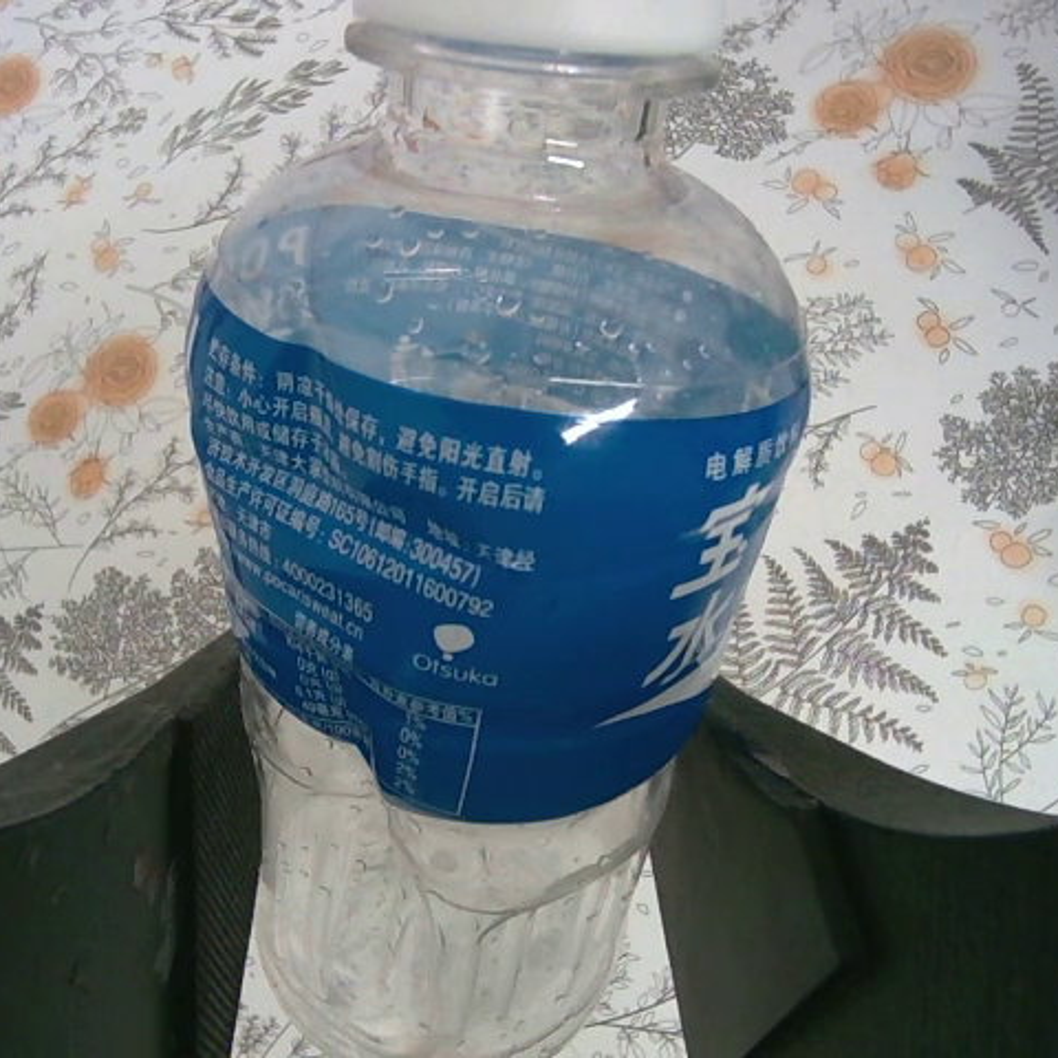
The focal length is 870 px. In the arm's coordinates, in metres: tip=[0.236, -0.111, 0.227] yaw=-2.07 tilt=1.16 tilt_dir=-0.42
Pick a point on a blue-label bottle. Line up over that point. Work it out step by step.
Blue-label bottle: at (499, 554)
Going straight down, the gripper lands at: (452, 639)
Error right in the picture ≈ 0.018 m
Error up in the picture ≈ -0.005 m (as if seen from straight overhead; perspective puts the point's pixel above the landing spot)
Picture right, in the arm's axes = (cos(yaw), sin(yaw)) = (cos(-2.07), sin(-2.07)) = (-0.479, -0.878)
Picture up, in the arm's axes = (-sin(yaw), cos(yaw)) = (0.878, -0.479)
Move = error right × picture right + error up × picture up = 0.018 × (-0.479, -0.878) + (-0.005) × (0.878, -0.479) = (-0.013, -0.013) m
Target = tip + move = (0.236, -0.111) + (-0.013, -0.013) = (0.223, -0.124) m
Length of the move = √((-0.013)² + (-0.013)²) = 0.018 m
Lined up before the move (within 0.02 m)? 0.018 < 0.02, so yes
